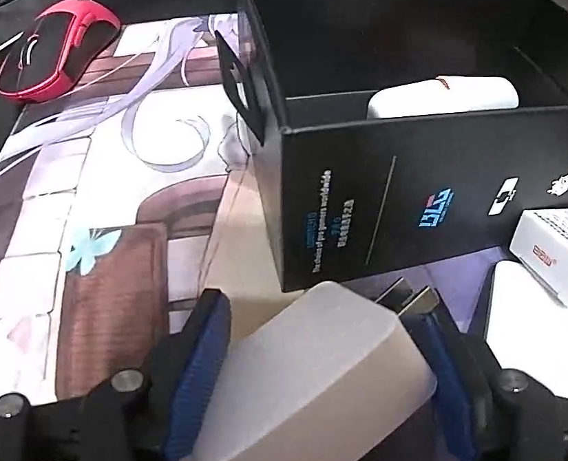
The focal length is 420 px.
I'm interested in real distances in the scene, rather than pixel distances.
[request] distance the point at 103,95 and the point at 287,83
[reply] 0.113 m
[request] Which is closer: the point at 180,374, the point at 103,95?
[reply] the point at 180,374
[request] Does the camera see the point at 287,83 from a shorter distance than the point at 104,367?
[reply] no
